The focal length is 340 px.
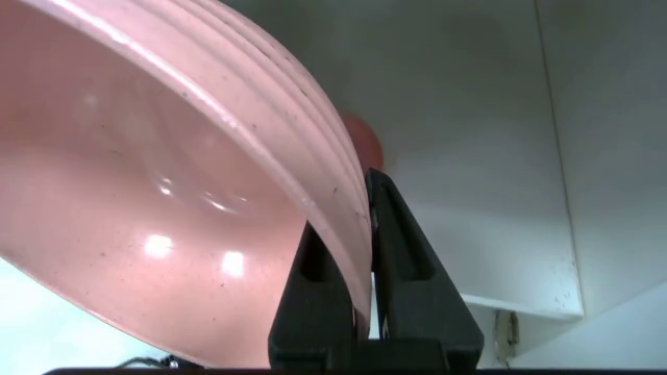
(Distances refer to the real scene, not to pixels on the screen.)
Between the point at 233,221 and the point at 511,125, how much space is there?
0.949ft

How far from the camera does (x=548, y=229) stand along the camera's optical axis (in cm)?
26.7

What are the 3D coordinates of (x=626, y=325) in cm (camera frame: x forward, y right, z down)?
(21.5, 18.7, 8.5)

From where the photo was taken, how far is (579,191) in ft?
0.917

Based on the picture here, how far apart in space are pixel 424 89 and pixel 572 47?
0.146 meters

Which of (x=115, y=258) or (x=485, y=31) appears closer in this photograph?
(x=115, y=258)

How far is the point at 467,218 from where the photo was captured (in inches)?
11.25

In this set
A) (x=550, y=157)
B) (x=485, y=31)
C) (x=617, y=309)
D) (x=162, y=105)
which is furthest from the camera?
(x=485, y=31)

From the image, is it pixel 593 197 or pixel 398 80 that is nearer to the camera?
pixel 593 197

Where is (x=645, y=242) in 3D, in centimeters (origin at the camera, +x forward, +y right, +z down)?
(20.5, 19.0, 3.1)

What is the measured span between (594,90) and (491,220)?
14.1 cm

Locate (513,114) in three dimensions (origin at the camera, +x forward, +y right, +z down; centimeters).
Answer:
(33.2, 17.8, -7.6)

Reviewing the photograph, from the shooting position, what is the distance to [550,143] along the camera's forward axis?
1.007 ft

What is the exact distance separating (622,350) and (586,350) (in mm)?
42

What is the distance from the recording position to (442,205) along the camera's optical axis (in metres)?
0.296

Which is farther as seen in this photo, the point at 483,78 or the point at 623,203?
the point at 483,78

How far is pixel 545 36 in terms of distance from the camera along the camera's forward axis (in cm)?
38.1

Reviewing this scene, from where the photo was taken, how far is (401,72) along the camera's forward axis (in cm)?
39.3

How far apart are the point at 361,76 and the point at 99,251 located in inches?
13.12

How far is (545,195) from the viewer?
0.927 feet

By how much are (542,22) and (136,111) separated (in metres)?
0.448

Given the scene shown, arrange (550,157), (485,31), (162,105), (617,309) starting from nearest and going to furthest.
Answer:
(162,105), (617,309), (550,157), (485,31)

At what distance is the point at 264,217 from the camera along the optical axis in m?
0.143
